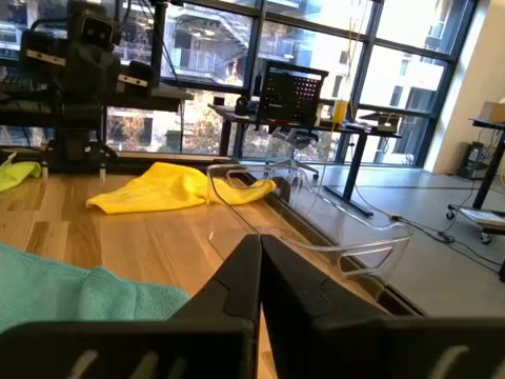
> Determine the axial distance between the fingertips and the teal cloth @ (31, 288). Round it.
19cm.
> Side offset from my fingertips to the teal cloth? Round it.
21cm to the left.
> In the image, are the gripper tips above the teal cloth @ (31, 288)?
Yes.
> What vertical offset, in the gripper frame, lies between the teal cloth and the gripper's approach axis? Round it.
16cm down.
